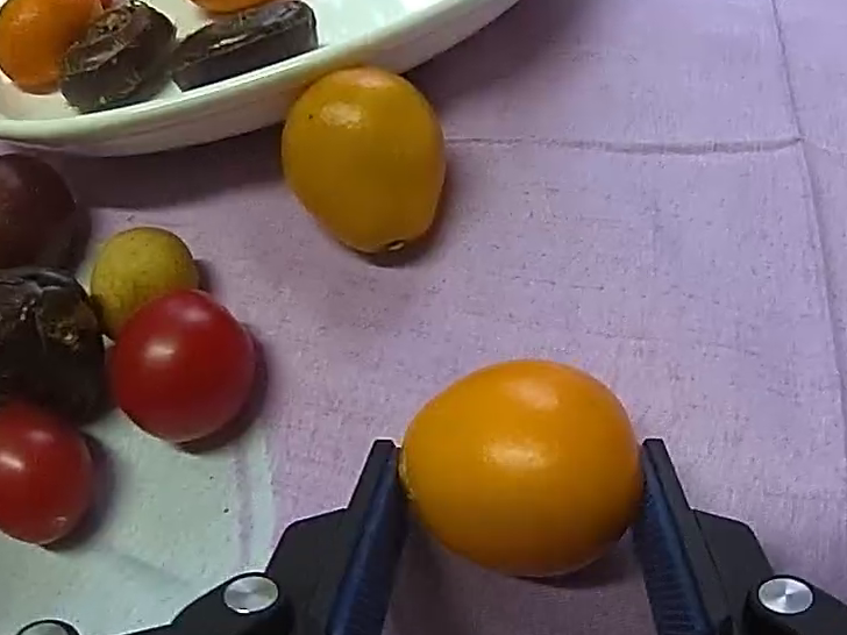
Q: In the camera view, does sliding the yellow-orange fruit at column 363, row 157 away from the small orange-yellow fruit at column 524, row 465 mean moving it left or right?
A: left
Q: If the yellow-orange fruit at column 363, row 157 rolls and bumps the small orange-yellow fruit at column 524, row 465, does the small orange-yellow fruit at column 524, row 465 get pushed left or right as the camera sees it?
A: right
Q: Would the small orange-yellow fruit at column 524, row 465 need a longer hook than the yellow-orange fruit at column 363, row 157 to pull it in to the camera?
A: no
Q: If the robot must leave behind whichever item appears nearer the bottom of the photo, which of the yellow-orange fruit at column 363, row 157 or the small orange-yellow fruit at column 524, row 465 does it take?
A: the yellow-orange fruit
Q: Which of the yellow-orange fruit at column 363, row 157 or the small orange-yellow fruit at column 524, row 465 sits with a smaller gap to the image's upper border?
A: the yellow-orange fruit
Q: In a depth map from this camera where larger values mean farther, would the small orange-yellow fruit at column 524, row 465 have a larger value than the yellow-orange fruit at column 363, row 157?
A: no
